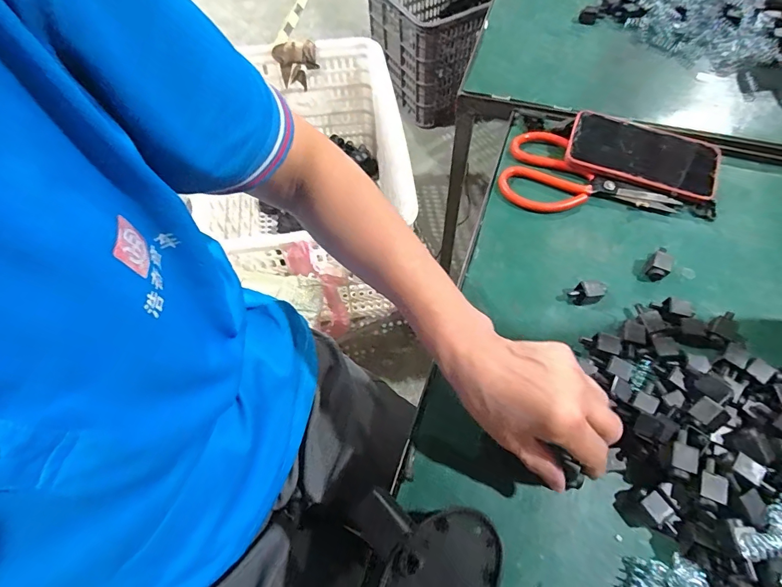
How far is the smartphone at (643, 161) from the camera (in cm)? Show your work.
Edge pixels: (570, 136), (717, 177)
Real span across the view ≈ 17.0 cm
Apparent span = √((717 − 570)² + (177 − 136)²) = 153 px
Focal length ≈ 420 px
Distance from the camera = focal length × real span ÷ apparent span = 420 × 17.0 ÷ 153 = 46.7 cm
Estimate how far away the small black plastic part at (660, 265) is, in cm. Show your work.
Edge pixels: (646, 279), (670, 254)
Real span across the view ≈ 3.5 cm
Apparent span = √((670 − 646)² + (279 − 254)²) = 35 px
Distance from the camera = focal length × real span ÷ apparent span = 420 × 3.5 ÷ 35 = 42.0 cm
